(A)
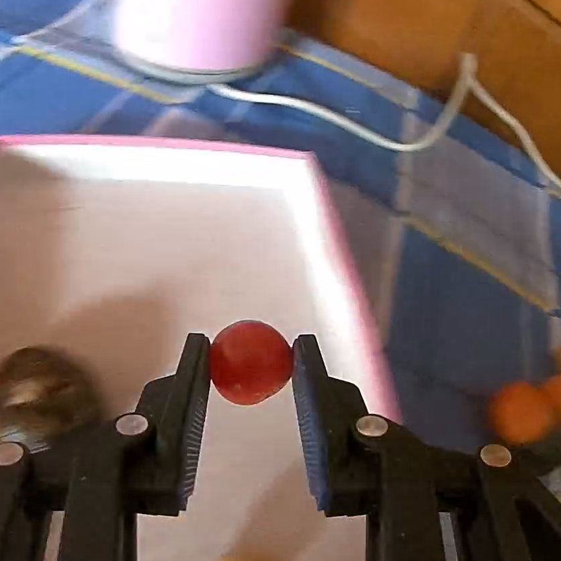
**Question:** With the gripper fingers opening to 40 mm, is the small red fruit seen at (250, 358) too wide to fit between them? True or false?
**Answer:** false

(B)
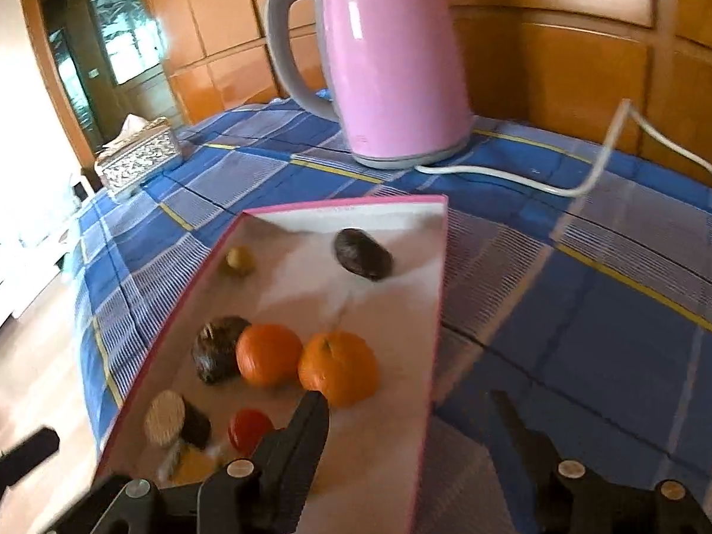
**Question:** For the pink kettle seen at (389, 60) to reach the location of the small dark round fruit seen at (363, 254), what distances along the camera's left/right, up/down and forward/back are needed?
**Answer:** 15 mm to the left; 192 mm down; 40 mm back

